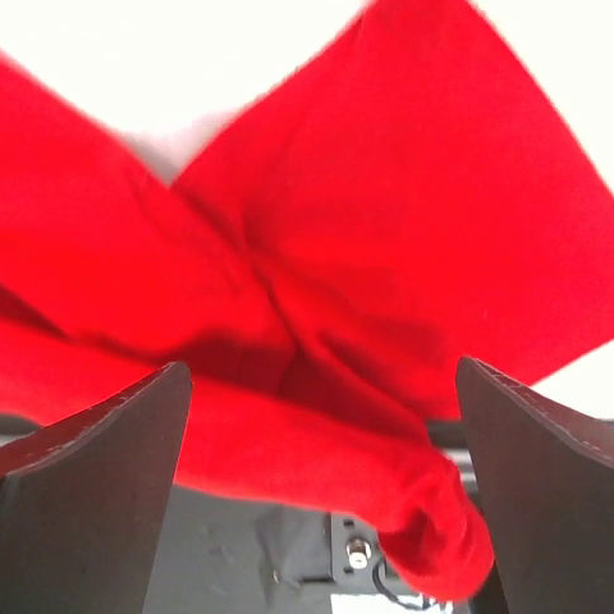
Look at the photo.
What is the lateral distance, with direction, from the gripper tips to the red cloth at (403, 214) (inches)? 1.2 inches right
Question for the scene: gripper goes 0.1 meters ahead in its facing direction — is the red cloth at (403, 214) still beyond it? Nope
